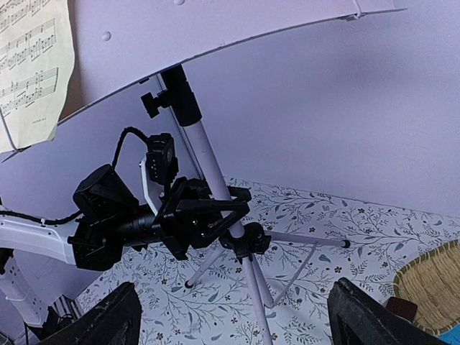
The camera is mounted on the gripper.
To bring the fingertips to the page, the gripper must move 0.176 m left, 0.116 m up and 0.124 m forward.
